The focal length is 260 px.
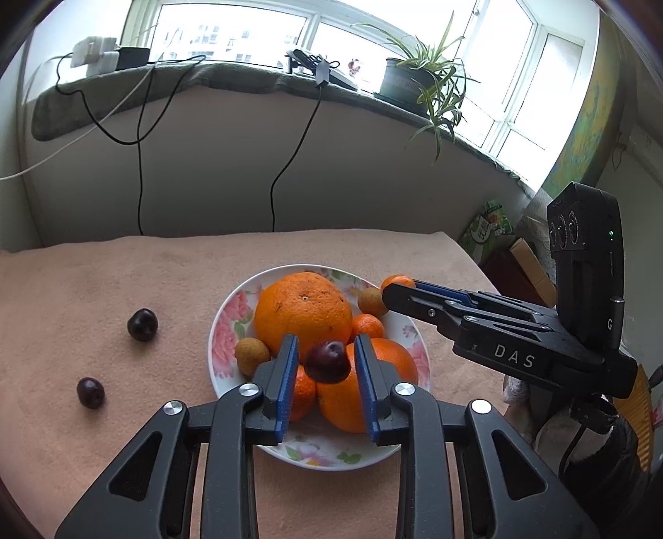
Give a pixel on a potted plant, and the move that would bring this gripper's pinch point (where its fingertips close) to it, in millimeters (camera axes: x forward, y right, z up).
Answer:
[419,75], offset (232, 183, 430)

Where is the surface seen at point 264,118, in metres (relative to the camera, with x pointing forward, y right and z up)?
(0.324, -0.094, 0.237)

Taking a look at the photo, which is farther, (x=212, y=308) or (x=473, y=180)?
(x=473, y=180)

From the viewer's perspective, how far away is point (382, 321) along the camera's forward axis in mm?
235

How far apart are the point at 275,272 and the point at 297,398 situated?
11.7cm

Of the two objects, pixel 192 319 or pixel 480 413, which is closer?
pixel 480 413

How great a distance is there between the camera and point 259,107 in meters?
0.308

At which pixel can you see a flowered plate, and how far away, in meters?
[216,332], 0.167 meters

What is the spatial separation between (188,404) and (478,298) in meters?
0.229

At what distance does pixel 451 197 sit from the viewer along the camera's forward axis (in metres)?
0.637

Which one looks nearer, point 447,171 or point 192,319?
point 192,319

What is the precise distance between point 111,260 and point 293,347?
0.241 metres

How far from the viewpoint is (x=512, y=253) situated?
0.674 m

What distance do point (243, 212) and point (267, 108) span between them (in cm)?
18.6

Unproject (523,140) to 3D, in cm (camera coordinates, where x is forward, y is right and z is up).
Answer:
(132.3, 153.4, 105.2)

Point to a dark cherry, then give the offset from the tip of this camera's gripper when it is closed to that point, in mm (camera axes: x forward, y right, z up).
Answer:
[327, 361], offset (-18, 1, -5)

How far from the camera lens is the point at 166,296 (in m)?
0.204

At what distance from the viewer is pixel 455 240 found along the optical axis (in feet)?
2.683

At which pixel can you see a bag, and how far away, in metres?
(493, 228), 0.689 metres

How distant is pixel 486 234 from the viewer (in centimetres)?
72.6

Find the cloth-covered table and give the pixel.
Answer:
(104, 270)

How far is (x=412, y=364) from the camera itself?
0.522 ft
